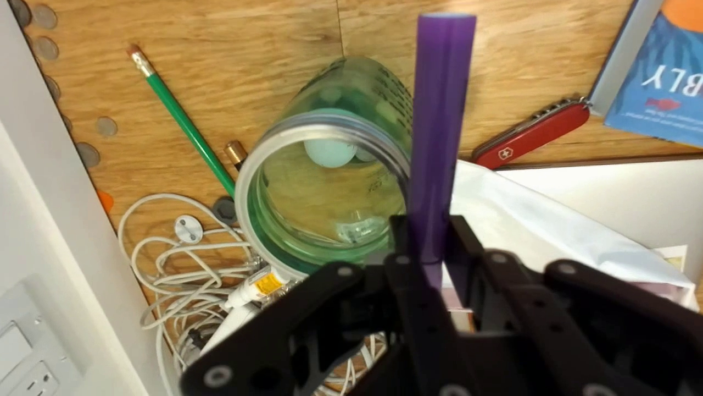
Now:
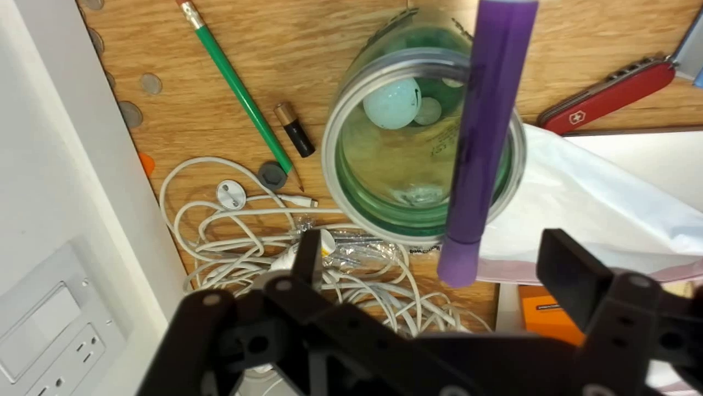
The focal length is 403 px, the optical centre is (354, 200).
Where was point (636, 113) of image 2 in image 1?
[561, 147]
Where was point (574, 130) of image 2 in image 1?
[505, 164]
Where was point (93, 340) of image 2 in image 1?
[46, 377]
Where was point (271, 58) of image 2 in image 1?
[219, 101]
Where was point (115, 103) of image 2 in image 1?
[72, 145]
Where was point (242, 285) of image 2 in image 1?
[203, 315]
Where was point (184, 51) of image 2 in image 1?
[137, 96]
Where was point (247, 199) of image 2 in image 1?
[204, 233]
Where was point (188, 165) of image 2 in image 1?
[145, 201]
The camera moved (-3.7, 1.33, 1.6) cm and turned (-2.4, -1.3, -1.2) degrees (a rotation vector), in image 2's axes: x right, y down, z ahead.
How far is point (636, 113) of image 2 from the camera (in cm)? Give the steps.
Same point in image 1: (561, 147)
Lens distortion: small
Without the rotation = (561, 147) rotated by (2.4, 1.3, 1.2) degrees = (575, 134)
Shift in x = 575 - 636 = -61 px
Pixels from centre = 575 - 354 = 221 px
Depth = (focal length * move right - pixels from centre * move ahead) / shift = (403 * (-3.7) - 221 * 1.6) / (-61) = (-1491.1 - 353.6) / (-61) = -1844.7 / (-61) = 30.2 cm
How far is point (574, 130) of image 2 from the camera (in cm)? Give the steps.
Same point in image 1: (505, 164)
Lens distortion: small
Without the rotation = (505, 164) rotated by (2.4, 1.3, 1.2) degrees = (517, 150)
Shift in x = 517 - 574 = -57 px
Pixels from centre = 517 - 354 = 163 px
Depth = (focal length * move right - pixels from centre * move ahead) / shift = (403 * (-3.7) - 163 * 1.6) / (-57) = (-1491.1 - 260.8) / (-57) = -1751.9 / (-57) = 30.7 cm
